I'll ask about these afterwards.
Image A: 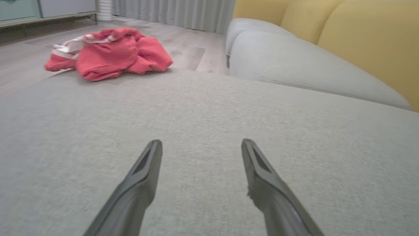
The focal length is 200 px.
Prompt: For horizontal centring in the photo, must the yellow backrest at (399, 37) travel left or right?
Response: Left.

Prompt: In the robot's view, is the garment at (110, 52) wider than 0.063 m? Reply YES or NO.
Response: YES.

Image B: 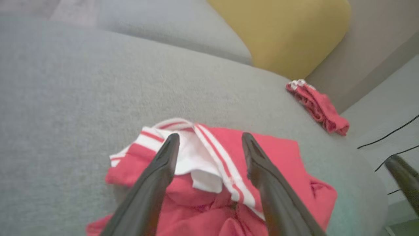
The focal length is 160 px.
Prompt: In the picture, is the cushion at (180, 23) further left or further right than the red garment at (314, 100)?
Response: Left.

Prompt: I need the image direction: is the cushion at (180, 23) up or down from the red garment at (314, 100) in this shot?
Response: Up.

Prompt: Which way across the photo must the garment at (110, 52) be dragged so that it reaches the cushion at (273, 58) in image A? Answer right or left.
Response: Right.

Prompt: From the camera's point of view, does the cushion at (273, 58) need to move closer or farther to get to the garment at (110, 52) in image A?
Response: Closer.

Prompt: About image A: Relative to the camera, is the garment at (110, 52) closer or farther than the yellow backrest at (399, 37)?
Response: Closer.

